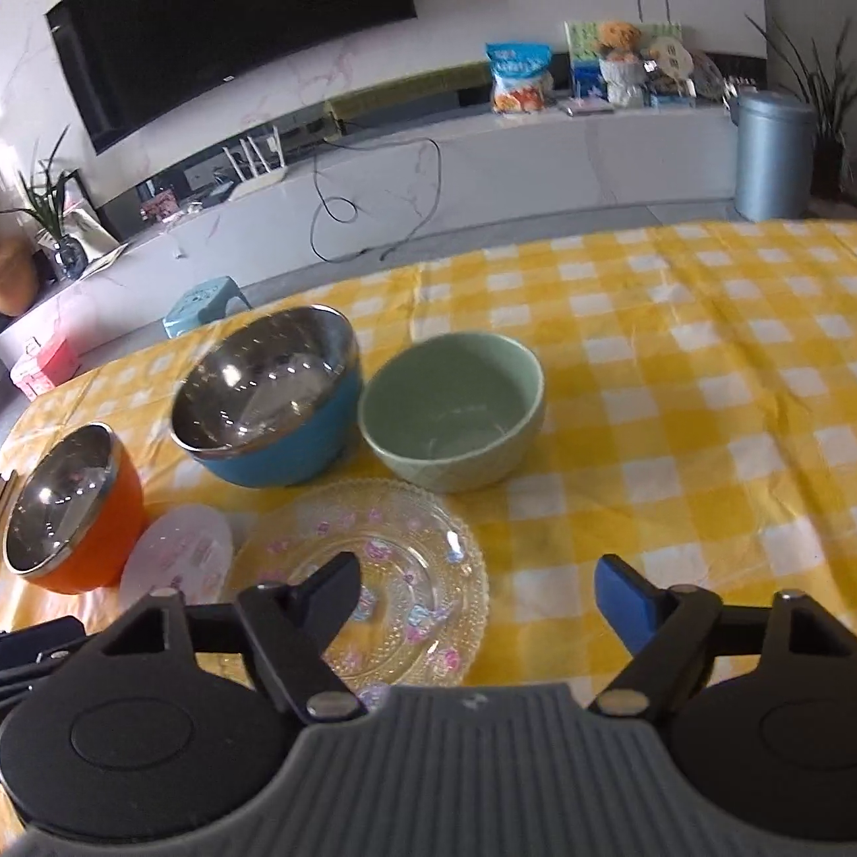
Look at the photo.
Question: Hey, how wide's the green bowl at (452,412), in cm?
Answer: That'd be about 9.5cm.

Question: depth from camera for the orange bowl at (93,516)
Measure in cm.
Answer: Looks like 22.2cm.

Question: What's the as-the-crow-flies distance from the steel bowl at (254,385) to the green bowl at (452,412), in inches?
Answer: About 5.3in apart.

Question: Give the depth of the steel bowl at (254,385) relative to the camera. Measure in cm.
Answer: Depth: 29.9cm.

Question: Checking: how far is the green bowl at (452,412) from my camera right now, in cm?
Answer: It's 28.7cm away.

